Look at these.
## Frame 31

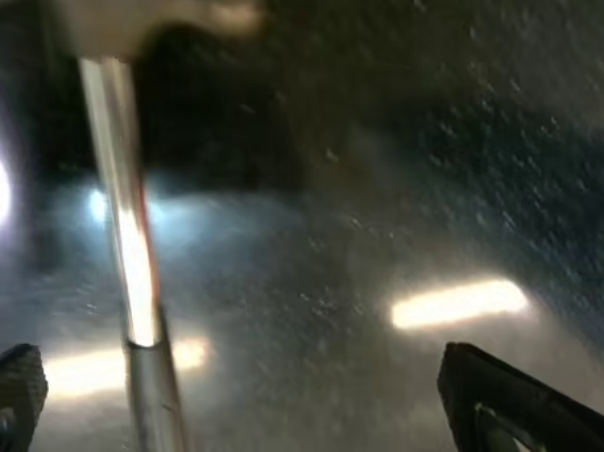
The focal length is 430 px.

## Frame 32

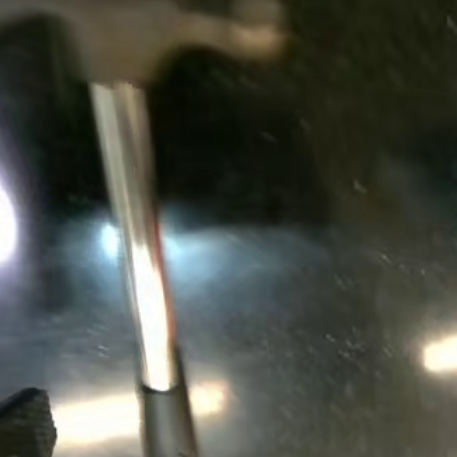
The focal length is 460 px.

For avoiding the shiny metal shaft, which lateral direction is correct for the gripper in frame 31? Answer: right
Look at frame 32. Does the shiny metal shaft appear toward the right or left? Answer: left
